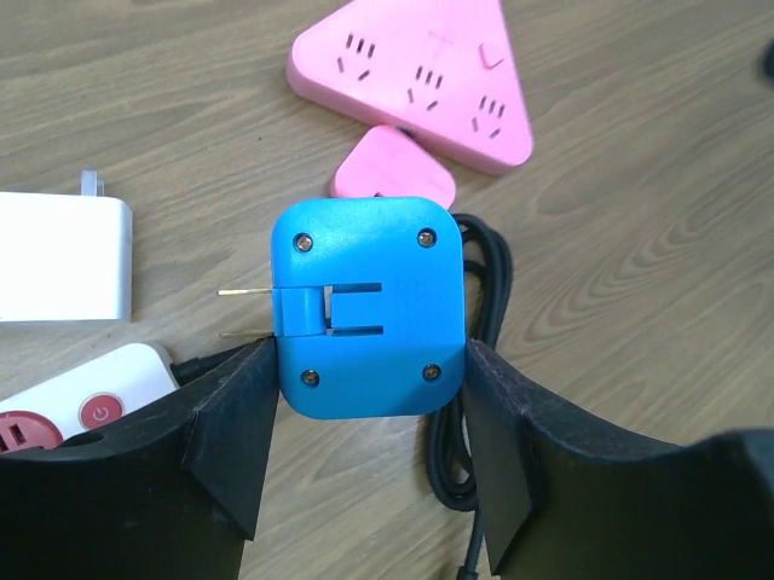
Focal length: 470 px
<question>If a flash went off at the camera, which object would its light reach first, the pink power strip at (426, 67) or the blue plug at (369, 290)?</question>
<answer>the blue plug</answer>
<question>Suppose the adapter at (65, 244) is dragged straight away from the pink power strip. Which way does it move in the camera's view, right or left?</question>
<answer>left</answer>
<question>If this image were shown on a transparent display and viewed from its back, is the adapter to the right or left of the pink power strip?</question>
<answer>right</answer>
